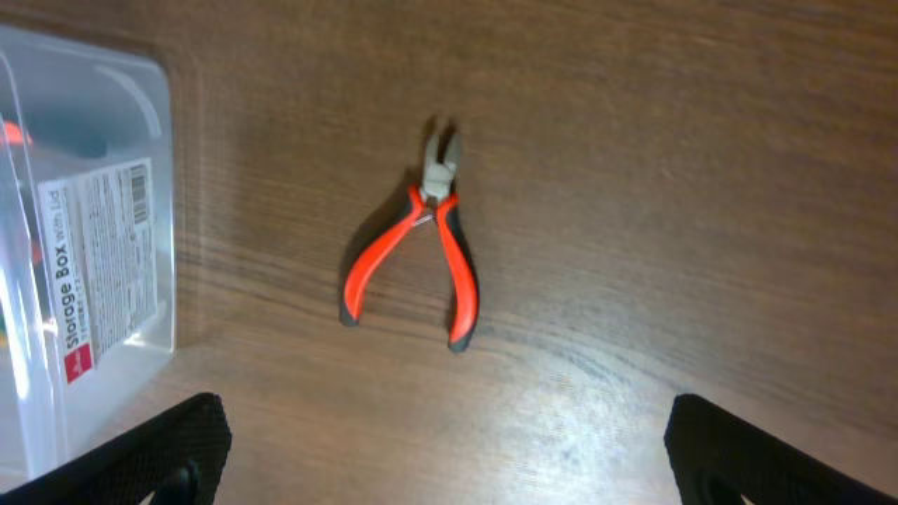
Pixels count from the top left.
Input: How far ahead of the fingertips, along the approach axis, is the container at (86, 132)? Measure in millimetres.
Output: 157 millimeters.
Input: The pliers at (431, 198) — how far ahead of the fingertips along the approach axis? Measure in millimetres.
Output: 134 millimeters.
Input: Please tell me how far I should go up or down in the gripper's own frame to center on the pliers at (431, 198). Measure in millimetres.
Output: Up by 4 millimeters.
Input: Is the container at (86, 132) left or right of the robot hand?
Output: Left.
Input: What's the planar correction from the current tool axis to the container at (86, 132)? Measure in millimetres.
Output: Left by 181 millimeters; up by 31 millimeters.
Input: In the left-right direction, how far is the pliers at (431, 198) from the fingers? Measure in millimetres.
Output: Left by 7 millimeters.
